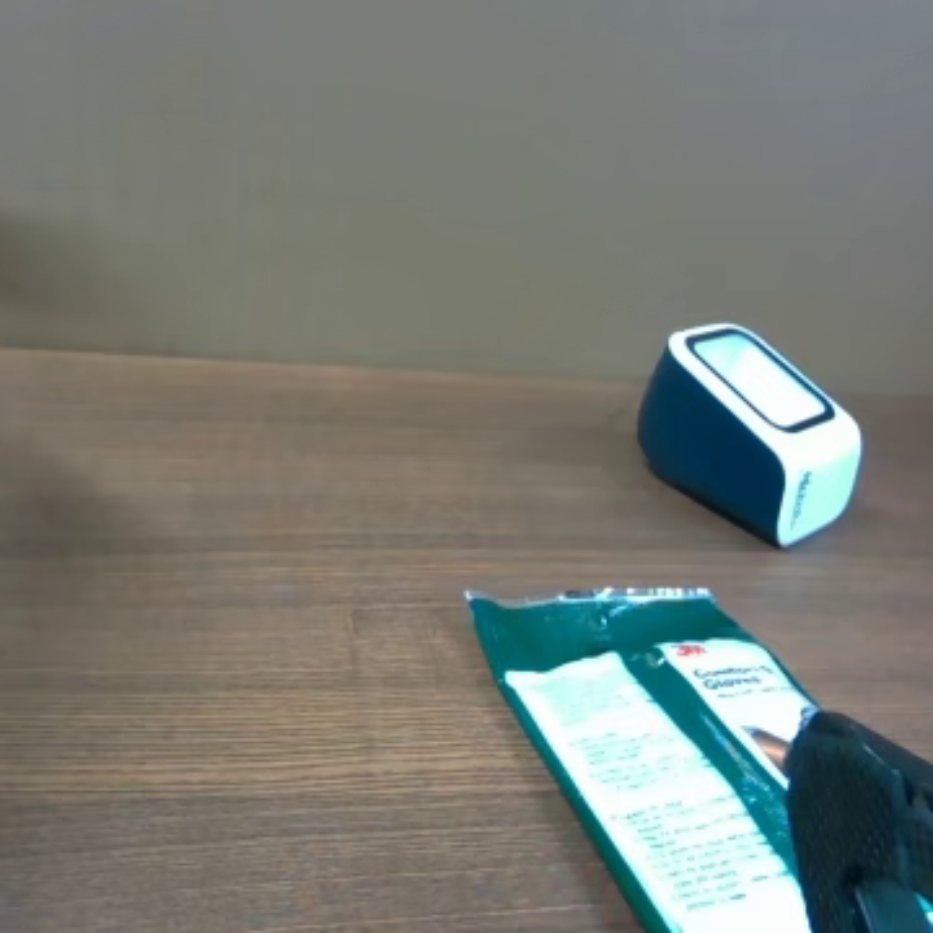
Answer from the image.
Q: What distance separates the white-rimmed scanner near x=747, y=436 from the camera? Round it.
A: I'd estimate 47 centimeters.
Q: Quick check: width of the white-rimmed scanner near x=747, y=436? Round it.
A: About 13 centimeters.
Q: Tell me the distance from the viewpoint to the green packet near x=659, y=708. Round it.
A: 33 centimeters.
